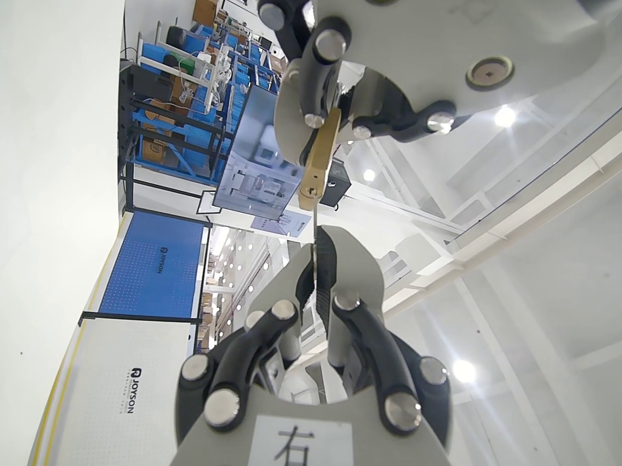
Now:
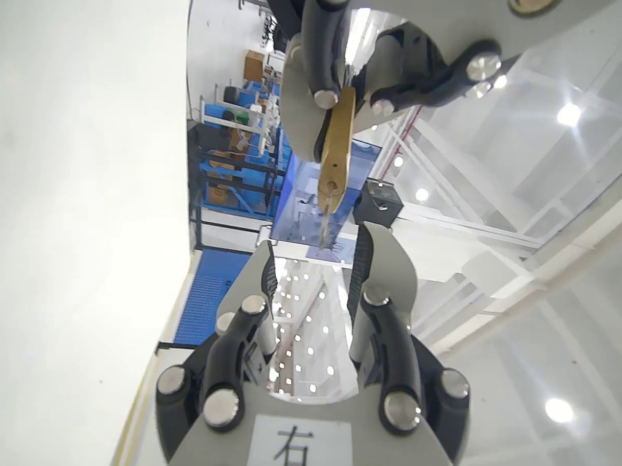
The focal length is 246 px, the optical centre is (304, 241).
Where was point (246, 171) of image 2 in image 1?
[189, 128]
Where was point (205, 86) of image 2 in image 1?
[146, 23]
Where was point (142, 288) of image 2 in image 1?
[63, 255]
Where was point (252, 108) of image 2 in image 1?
[200, 57]
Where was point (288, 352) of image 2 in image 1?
[228, 321]
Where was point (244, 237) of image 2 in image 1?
[184, 201]
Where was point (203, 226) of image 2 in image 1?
[135, 185]
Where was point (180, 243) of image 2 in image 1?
[110, 205]
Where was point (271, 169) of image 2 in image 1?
[218, 129]
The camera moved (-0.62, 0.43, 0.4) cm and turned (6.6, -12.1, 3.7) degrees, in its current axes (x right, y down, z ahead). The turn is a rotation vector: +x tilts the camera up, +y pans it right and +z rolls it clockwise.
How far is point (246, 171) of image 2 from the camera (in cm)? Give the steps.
In image 1: (189, 128)
Lens distortion: small
Corrected for the turn = (189, 128) rotated by (-6.6, 12.1, -3.7) degrees = (245, 173)
Parallax in y = 173 − 171 = 2 px, too small to triangulate
Depth ≈ 272.4 cm
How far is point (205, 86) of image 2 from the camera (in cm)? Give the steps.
In image 1: (146, 23)
Lens distortion: too large to triangulate
Depth ≈ 256.9 cm
